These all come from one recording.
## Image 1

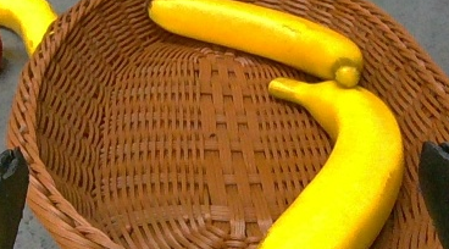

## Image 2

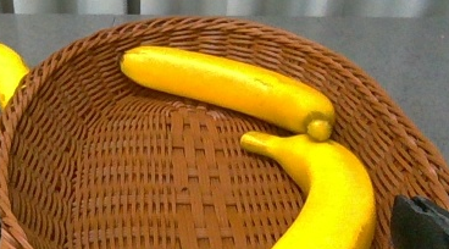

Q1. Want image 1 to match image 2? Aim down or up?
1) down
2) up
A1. 2) up

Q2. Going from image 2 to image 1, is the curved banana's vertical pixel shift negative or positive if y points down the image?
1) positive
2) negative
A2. 2) negative

